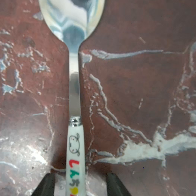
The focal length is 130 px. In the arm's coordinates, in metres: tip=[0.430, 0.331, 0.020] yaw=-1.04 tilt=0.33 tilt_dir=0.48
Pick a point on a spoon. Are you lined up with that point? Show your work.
Spoon: pixel (75, 94)
Going straight down, the gripper lands at: (80, 180)
Offset right in the picture ≈ -0.004 m
Offset up in the picture ≈ 0.060 m
Picture right, in the arm's axes = (cos(yaw), sin(yaw)) = (cos(-1.04), sin(-1.04)) = (0.506, -0.862)
Picture up, in the arm's axes = (-sin(yaw), cos(yaw)) = (0.862, 0.506)
Move = offset right · picture right + offset up · picture up = -0.004 · (0.506, -0.862) + 0.060 · (0.862, 0.506) = (0.050, 0.034) m
Goal = tip + move = (0.430, 0.331) + (0.050, 0.034) = (0.480, 0.365) m
Distance to move = √(0.050² + 0.034²) = 0.060 m
Lined up (within 0.02 m)? 0.060 ≥ 0.02, so no
